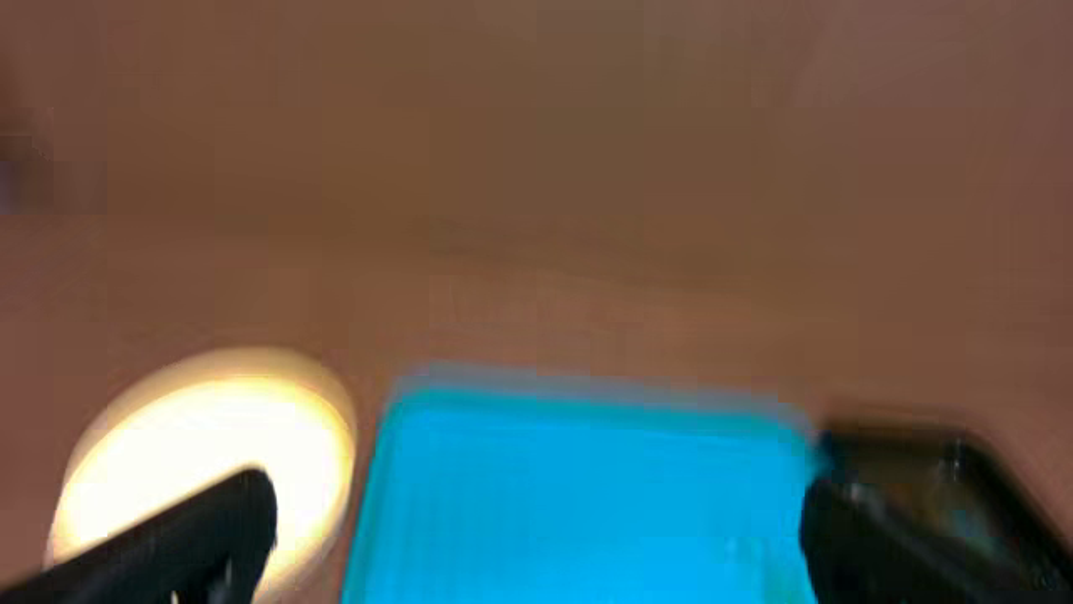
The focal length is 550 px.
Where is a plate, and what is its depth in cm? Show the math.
Position in the image: (200, 445)
Endpoints: (77, 442), (352, 488)
Size in pixels = sqrt((352 - 77)^2 + (488 - 442)^2) = 279 px
True size ≈ 21.1 cm
Distance = focal length * true size / size in pixels = 550 * 21.1 / 279 = 41.6 cm
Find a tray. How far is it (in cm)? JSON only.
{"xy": [585, 502], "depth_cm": 45.3}
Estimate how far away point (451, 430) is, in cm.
48.5
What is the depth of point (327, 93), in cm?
56.8
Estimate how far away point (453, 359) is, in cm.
55.5
